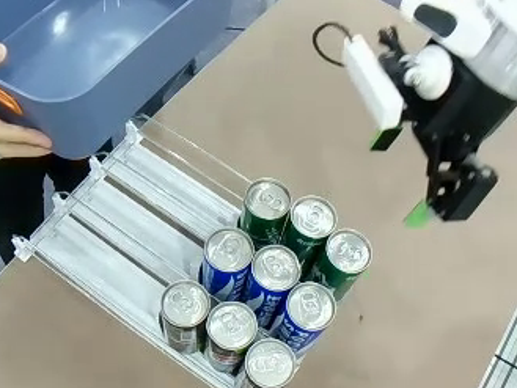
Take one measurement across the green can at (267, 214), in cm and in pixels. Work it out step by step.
True size ≈ 4.7 cm
Opposite edges: (243, 208), (286, 219)
Apparent size = √((286 - 243)² + (219 - 208)²) = 44 px
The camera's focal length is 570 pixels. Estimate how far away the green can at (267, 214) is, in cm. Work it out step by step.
Distance = focal length × true size / apparent size = 570 × 4.7 / 44 = 60.9 cm
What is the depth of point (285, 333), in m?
0.601
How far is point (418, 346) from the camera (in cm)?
70.6
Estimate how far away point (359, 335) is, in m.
0.707
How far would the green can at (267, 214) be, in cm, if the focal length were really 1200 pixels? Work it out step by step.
Distance = focal length × true size / apparent size = 1200 × 4.7 / 44 = 128.2 cm
